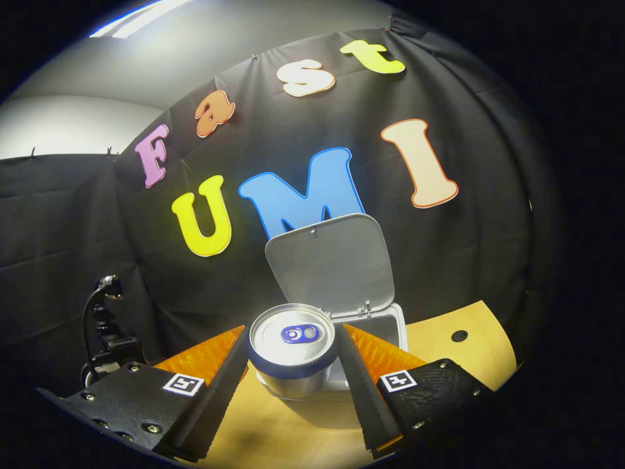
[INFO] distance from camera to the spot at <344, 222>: 35.2 cm
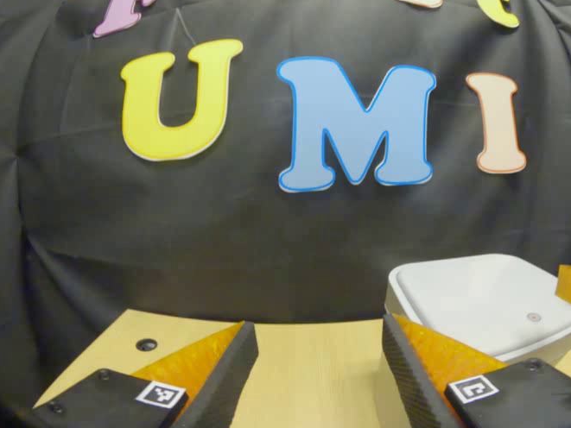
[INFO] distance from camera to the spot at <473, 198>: 58.9 cm
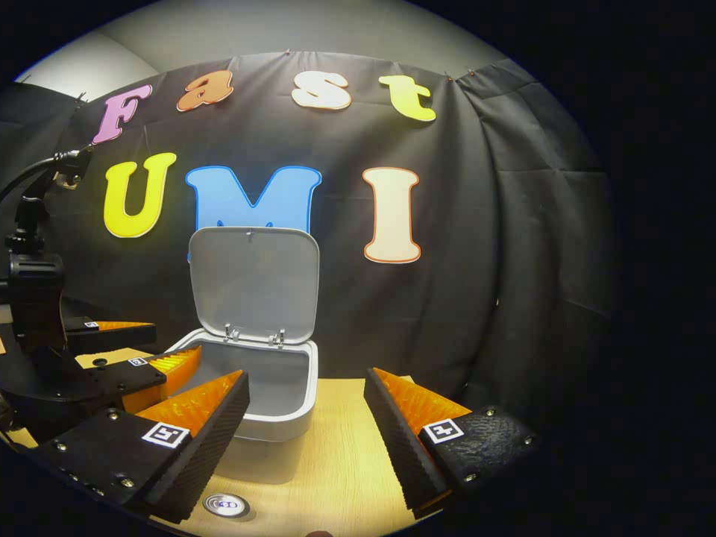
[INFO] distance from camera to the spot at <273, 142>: 61.4 cm
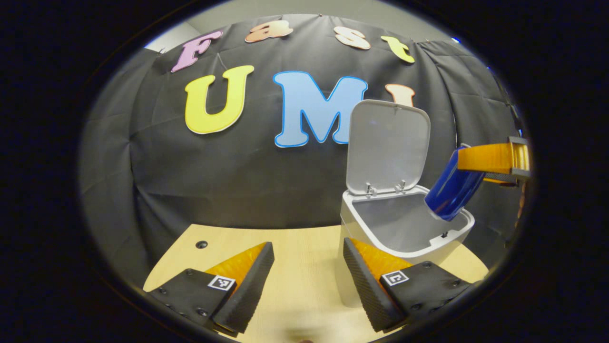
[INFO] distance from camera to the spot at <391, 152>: 27.5 cm
